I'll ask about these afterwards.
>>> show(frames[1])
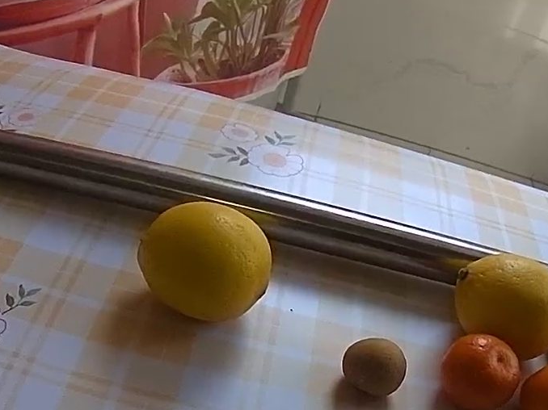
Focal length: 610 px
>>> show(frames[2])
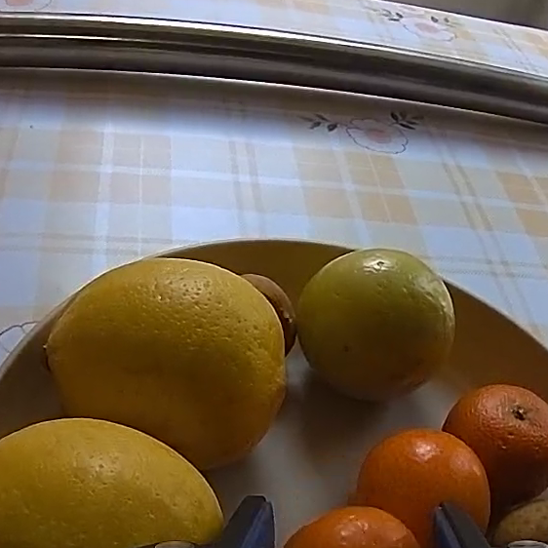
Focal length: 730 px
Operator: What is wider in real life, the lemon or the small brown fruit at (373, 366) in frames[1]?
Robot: The lemon.
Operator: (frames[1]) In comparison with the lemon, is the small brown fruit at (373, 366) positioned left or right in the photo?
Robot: Right.
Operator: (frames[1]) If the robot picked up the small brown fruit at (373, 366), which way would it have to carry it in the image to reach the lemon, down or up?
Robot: Up.
